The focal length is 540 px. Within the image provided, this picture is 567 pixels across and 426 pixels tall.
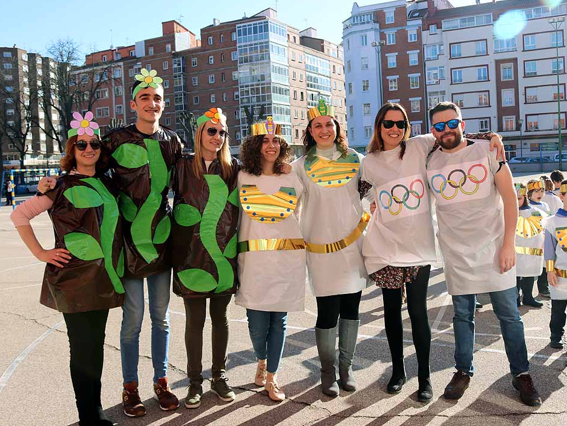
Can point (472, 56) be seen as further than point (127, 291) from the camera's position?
Yes

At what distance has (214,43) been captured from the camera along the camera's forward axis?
2870 inches

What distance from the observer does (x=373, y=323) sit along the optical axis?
21.2 ft

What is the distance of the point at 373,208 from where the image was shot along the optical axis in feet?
15.2

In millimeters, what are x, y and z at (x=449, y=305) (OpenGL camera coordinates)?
(2194, -1212, -7164)

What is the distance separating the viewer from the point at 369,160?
174 inches

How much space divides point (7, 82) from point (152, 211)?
2455 inches

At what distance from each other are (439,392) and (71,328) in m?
2.83

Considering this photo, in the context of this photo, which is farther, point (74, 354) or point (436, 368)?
point (436, 368)

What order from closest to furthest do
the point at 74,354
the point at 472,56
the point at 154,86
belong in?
the point at 74,354, the point at 154,86, the point at 472,56

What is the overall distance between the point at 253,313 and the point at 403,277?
4.03 feet

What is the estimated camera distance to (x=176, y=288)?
4.25 meters

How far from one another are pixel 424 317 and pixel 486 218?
91cm

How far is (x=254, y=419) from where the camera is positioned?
3968mm

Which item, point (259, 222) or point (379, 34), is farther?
point (379, 34)

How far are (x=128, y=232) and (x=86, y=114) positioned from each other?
918 millimetres

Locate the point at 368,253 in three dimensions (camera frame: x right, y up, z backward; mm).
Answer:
(676, -323, -4321)

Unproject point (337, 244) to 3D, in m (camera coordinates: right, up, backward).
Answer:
(0.43, -0.25, -4.31)

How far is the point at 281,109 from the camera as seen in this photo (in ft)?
231

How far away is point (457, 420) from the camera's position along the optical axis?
12.6 ft

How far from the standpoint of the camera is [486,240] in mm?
4207

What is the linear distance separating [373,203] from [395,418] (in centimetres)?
170

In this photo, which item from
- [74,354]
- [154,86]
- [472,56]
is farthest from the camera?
[472,56]
